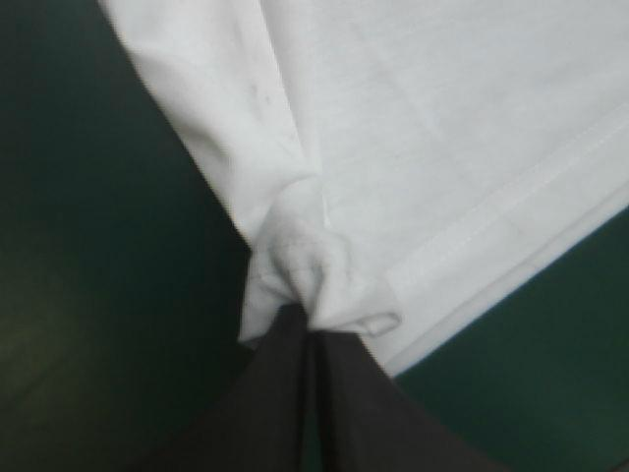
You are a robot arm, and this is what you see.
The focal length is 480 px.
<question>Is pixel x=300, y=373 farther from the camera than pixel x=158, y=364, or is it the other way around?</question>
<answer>Pixel x=158, y=364</answer>
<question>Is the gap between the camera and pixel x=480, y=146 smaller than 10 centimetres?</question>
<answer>No</answer>
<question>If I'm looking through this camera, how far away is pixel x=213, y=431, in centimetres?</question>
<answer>6.7 centimetres</answer>
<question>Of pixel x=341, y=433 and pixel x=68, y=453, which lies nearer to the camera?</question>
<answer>Pixel x=341, y=433</answer>
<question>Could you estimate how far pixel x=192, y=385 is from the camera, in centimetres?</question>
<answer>15.7 centimetres</answer>
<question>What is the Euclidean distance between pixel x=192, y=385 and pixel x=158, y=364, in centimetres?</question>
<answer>1.3 centimetres</answer>
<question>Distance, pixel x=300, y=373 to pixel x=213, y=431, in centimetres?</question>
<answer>2.5 centimetres</answer>
